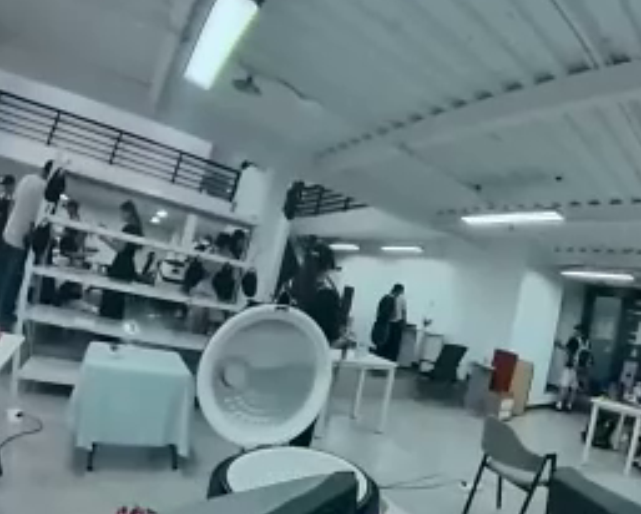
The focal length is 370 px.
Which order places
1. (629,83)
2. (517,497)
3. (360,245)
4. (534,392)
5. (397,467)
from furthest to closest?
(360,245), (534,392), (397,467), (517,497), (629,83)

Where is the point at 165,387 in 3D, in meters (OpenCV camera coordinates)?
(-0.965, 0.763, 2.291)

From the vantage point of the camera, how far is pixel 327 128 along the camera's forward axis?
12.492ft

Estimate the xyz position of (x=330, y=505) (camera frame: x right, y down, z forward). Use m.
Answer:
(-0.001, 0.061, 0.084)

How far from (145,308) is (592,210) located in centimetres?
499.1

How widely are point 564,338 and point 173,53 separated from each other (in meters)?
5.333

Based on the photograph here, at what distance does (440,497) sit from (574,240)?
3.939 metres

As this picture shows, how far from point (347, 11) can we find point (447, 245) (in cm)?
367.3

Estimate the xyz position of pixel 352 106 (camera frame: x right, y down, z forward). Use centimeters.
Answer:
(23.4, -131.6, 325.6)

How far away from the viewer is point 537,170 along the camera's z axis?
320.4 cm

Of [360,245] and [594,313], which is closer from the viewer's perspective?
[594,313]

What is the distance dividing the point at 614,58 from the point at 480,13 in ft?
2.654

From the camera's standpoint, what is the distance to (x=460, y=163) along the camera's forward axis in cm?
362.0

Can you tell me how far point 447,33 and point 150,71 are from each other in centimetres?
271.6

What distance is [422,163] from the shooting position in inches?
142.66

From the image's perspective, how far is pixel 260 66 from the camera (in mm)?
3024

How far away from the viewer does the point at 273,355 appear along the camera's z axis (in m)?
0.727

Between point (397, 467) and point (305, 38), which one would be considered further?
point (397, 467)

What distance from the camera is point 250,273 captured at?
12.184 ft

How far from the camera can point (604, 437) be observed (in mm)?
3435

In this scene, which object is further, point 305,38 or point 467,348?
point 467,348

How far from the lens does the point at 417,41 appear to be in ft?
7.109

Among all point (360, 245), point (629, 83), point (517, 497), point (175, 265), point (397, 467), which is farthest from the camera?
point (360, 245)
